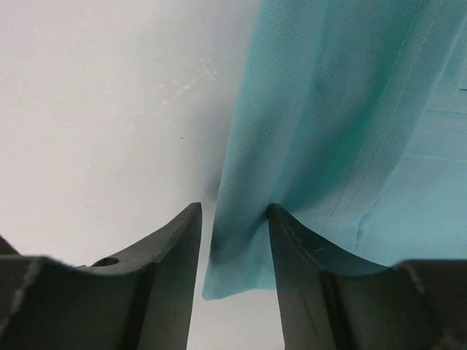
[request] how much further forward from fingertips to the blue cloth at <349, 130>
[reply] 0.020 meters
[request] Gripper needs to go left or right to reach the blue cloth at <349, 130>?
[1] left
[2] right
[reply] [2] right
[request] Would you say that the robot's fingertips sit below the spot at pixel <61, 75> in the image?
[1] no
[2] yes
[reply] [2] yes
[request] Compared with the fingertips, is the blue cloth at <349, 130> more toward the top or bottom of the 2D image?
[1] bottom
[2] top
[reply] [2] top
